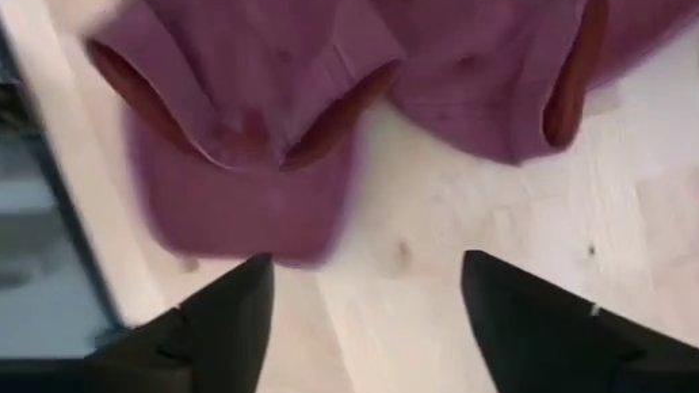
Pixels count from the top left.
Measure the straight-line distance from the spot at (569, 327) to the spot at (496, 91).
[A] 1.195 metres [B] 0.415 metres [C] 0.245 metres [D] 0.704 metres
Answer: C
how far away is the spot at (331, 331) from the camera in this shot
[A] 0.370 metres [B] 0.794 metres [C] 0.542 metres
Answer: A
camera to the spot at (403, 292) distance pls
[A] 0.354 metres [B] 0.198 metres
Answer: A
How far is the spot at (314, 321) from me, looking through this camera?
[A] 0.111 metres [B] 0.203 metres [C] 0.371 metres [D] 0.061 metres
Answer: C
Now find how far the spot at (648, 217) is from the spot at (331, 331).
[A] 0.658 metres [B] 0.408 metres [C] 1.062 metres [D] 0.252 metres
Answer: D
